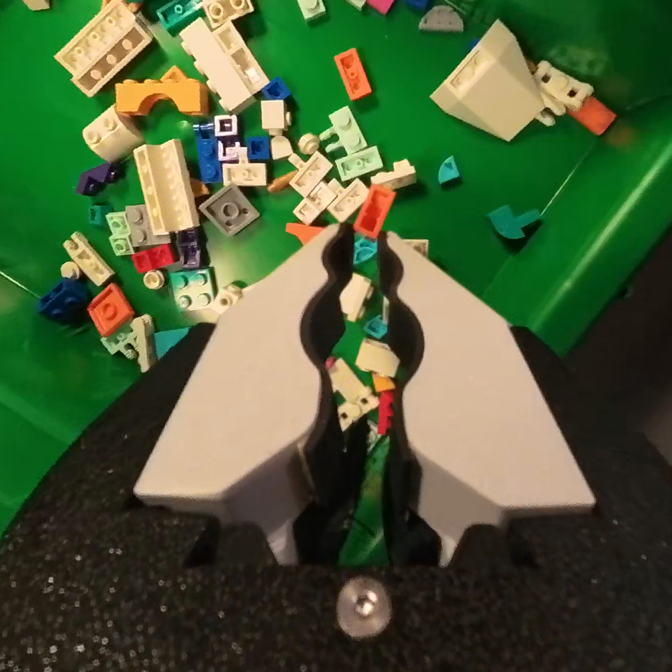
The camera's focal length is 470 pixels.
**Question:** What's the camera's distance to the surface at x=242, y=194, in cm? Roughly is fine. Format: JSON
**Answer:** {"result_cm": 17}

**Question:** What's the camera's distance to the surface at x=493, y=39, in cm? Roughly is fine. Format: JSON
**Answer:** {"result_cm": 14}

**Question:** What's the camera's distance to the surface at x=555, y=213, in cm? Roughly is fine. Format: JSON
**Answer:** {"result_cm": 16}

